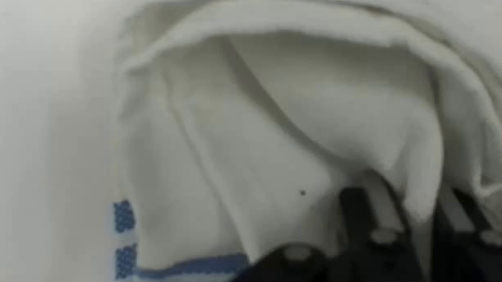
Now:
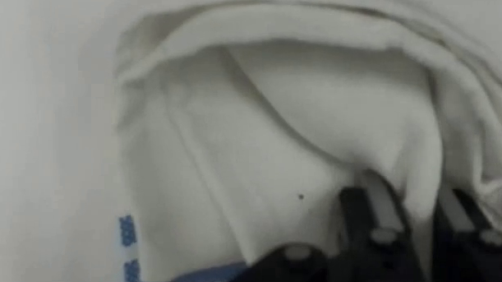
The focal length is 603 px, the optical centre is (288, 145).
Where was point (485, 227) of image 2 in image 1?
on the gripper
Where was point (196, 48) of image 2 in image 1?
moved
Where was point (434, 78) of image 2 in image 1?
moved
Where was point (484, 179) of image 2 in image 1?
moved
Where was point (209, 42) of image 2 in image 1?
moved
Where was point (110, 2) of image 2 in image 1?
out of view
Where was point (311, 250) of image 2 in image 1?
on the gripper
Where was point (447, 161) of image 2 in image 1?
moved
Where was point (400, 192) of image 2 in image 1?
moved
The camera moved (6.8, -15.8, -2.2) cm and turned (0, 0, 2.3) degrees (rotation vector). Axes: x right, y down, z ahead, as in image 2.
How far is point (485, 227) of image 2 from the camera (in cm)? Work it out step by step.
In image 1: it moves with the camera, so can't triangulate
Estimated depth: about 13.9 cm
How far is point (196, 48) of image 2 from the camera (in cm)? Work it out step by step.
In image 1: it moved, so can't triangulate
Estimated depth: about 16.0 cm
